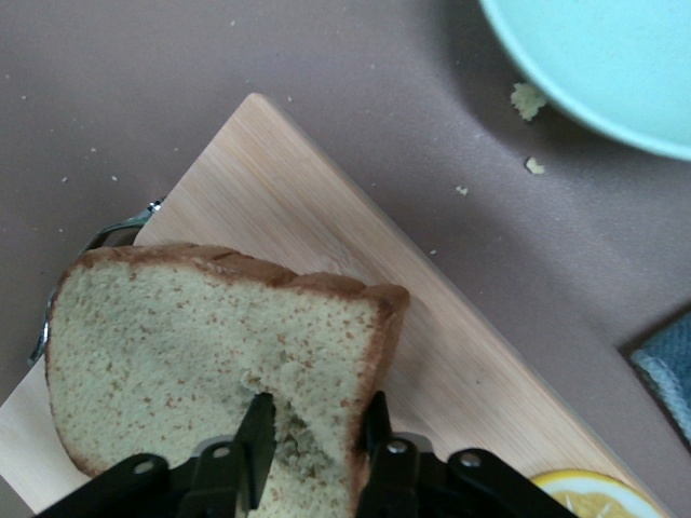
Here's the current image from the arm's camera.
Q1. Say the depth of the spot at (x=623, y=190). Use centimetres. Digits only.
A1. 14.2

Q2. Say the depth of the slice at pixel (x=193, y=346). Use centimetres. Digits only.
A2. 15.8

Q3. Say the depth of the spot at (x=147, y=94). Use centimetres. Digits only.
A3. 17.9

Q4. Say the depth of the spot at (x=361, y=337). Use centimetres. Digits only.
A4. 14.0

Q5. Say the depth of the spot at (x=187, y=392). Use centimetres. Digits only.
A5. 16.3

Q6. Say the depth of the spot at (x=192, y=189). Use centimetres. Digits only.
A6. 16.8

